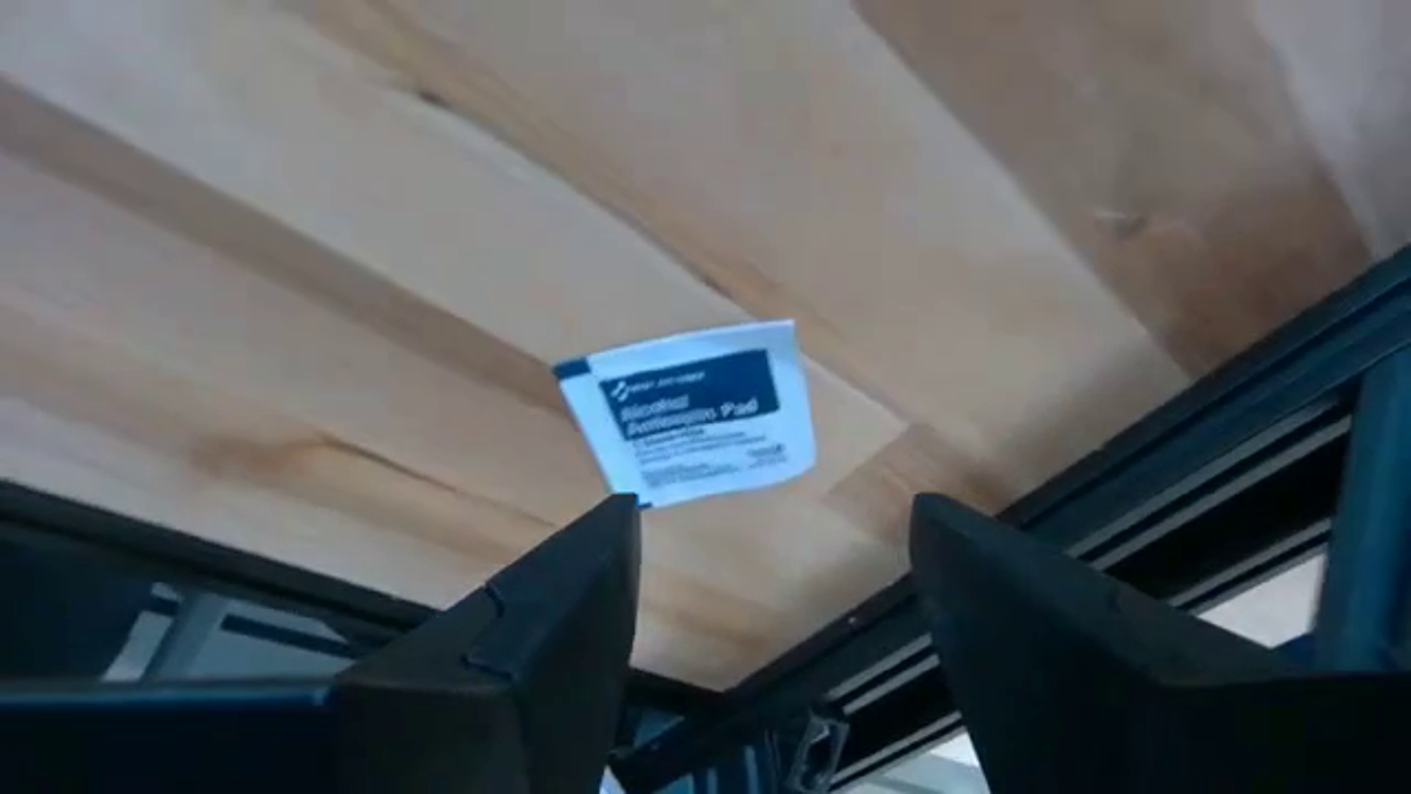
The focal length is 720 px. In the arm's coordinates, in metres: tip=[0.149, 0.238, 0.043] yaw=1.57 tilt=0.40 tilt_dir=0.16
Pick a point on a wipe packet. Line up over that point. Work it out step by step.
Wipe packet: pixel (688, 400)
Going straight down, the gripper lands at: (754, 314)
Offset right in the picture ≈ -0.014 m
Offset up in the picture ≈ -0.022 m
Picture right, in the arm's axes = (cos(yaw), sin(yaw)) = (cos(1.57), sin(1.57)) = (0.001, 1.000)
Picture up, in the arm's axes = (-sin(yaw), cos(yaw)) = (-1.000, 0.001)
Move = offset right · picture right + offset up · picture up = -0.014 · (0.001, 1.000) + (-0.022) · (-1.000, 0.001) = (0.022, -0.014) m
Goal = tip + move = (0.149, 0.238) + (0.022, -0.014) = (0.171, 0.224) m
Distance to move = √(0.022² + (-0.014)²) = 0.026 m
Lined up already (within 0.02 m)? 0.026 ≥ 0.02, so no
